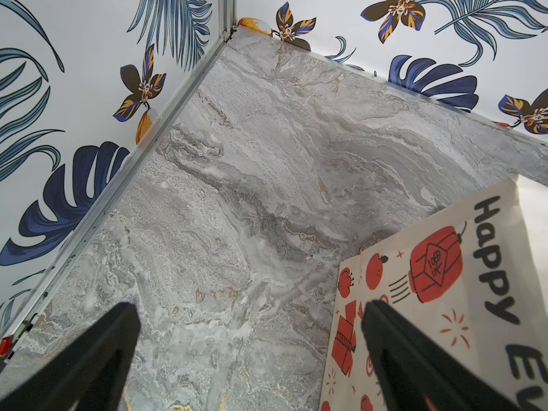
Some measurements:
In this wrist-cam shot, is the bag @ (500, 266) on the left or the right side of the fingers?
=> With the gripper as reference, the bag sits to the right.
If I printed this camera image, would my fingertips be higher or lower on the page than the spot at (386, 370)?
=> The fingertips are higher in the camera image.
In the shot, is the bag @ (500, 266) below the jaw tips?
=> No.
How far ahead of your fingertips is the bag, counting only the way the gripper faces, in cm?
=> The approach depth from the fingertips to the bag is about 3.9 centimetres.
